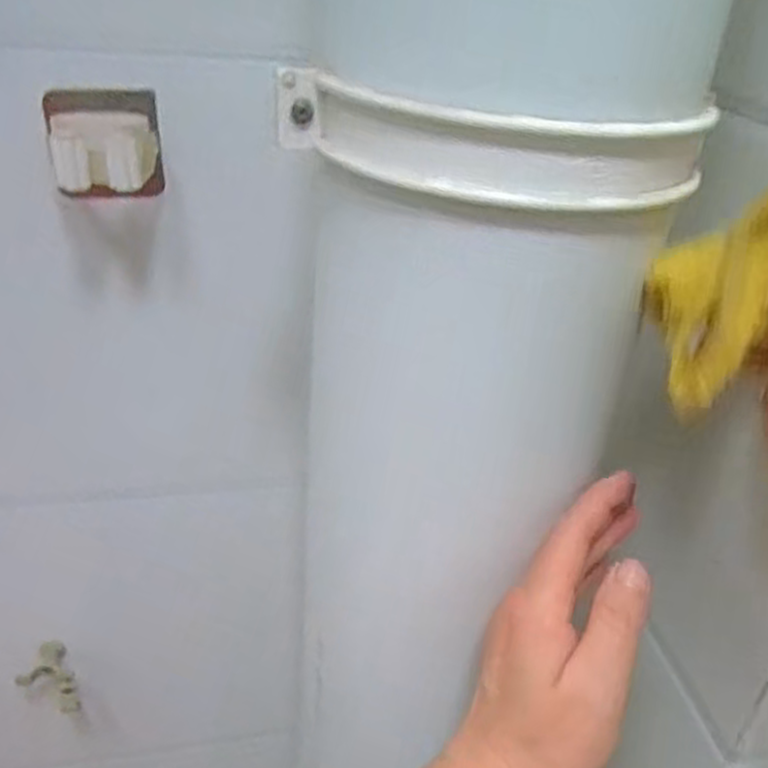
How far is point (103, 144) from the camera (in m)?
0.377
